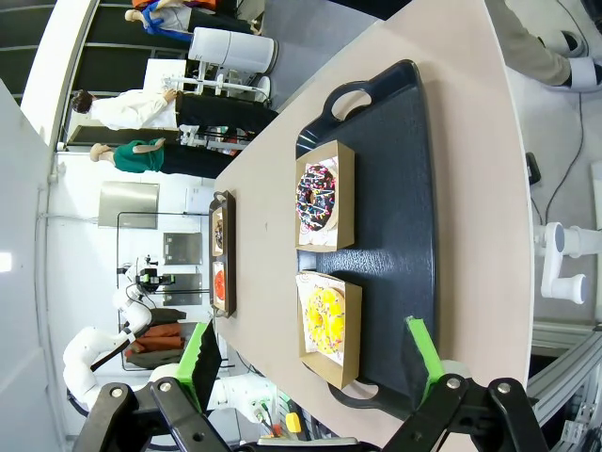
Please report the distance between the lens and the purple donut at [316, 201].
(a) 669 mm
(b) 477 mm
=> b
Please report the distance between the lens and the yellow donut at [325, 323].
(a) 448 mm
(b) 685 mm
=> a
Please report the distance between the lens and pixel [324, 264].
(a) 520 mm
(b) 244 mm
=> a
